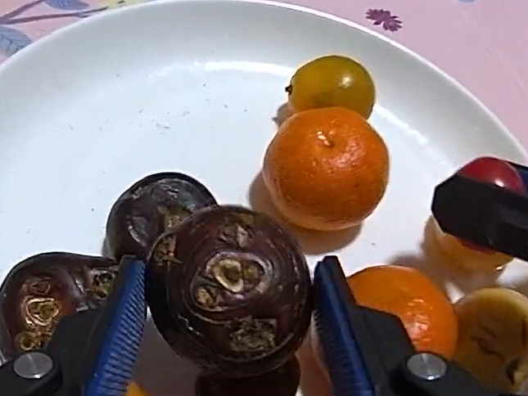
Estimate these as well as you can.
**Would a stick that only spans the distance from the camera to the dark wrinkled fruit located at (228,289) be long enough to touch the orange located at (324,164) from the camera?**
No.

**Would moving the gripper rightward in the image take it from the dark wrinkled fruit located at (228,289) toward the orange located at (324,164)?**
Yes.

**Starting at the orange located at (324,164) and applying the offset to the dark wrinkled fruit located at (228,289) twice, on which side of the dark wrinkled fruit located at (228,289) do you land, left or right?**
Left.

